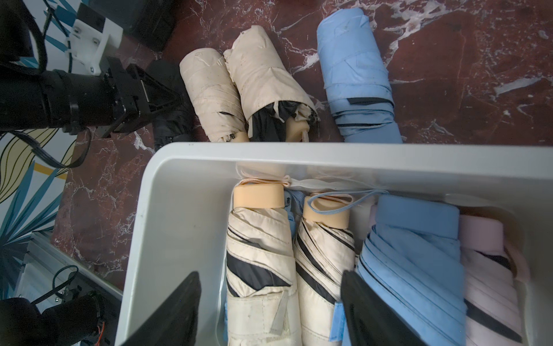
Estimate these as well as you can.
nearest to cam (the pink umbrella at <484, 270>|the point at <138, 72>): The pink umbrella at <484, 270>.
the point at <78, 48>/the point at <168, 233> closer to camera: The point at <168, 233>.
the boxed blue umbrella at <412, 254> camera range: 14.1 cm.
more remote of the point at <348, 68> and the point at <484, 305>: The point at <348, 68>.
the point at <217, 200> camera depth: 21.4 cm.
lens-to-point at <393, 21> distance: 23.8 cm.
the boxed blue umbrella at <412, 254> → the point at <138, 72> length: 35.4 cm.
spatial distance the pink umbrella at <484, 270> to the point at <217, 200>: 22.7 cm.
